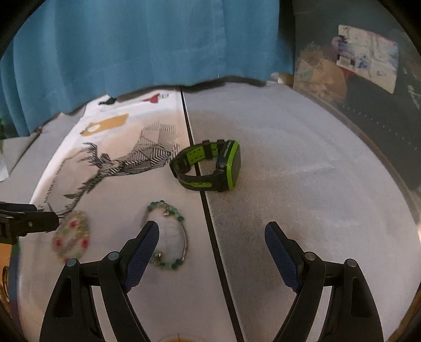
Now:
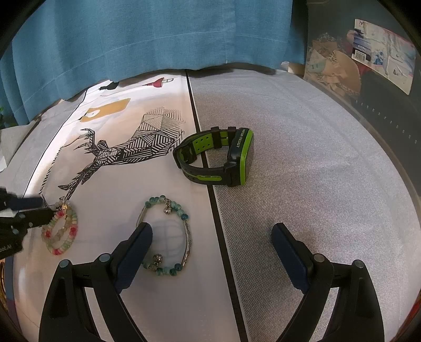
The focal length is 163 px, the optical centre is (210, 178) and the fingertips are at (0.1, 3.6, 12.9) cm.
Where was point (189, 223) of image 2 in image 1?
[185, 224]
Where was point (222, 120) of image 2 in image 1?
[215, 132]
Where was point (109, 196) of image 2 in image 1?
[113, 203]
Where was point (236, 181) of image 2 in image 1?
[225, 187]
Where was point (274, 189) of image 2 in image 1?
[260, 192]
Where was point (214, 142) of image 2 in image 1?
[205, 153]
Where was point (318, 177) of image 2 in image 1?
[302, 180]
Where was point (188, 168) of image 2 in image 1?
[183, 177]
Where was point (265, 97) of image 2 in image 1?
[255, 109]
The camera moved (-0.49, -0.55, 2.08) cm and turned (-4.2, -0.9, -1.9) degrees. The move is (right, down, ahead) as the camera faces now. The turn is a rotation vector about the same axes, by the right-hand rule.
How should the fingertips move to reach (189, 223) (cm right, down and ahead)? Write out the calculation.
In image 1: (185, 224)
Lens distortion: too large to triangulate
Estimated depth ~ 12.4 cm
Right of the camera = (x - centre x) * depth / focal length = (189 - 210) * 12.4 / 163 = -1.6 cm
Down from the camera = (y - centre y) * depth / focal length = (223 - 178) * 12.4 / 163 = 3.4 cm
From the fingertips = (right, down, depth) - fingertips = (-1.6, 3.4, 12.4) - (0.1, 3.6, 12.9) = (-1.7, -0.2, -0.5) cm
Between the fingers? yes
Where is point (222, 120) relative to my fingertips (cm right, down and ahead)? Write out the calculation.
In image 1: (215, 132)
Lens distortion: small
With the camera's turn undone = (215, 132) rotated by (4.2, 0.9, 1.9) degrees = (219, 119)
Shift in x = 219 - 222 = -3 px, too small to triangulate
Estimated depth ~ 21.2 cm
Right of the camera ~ 1.7 cm
Down from the camera ~ -7.9 cm
From the fingertips = (right, down, depth) - fingertips = (1.7, -7.9, 21.2) - (0.1, 3.6, 12.9) = (1.6, -11.5, 8.3) cm
Between the fingers? no
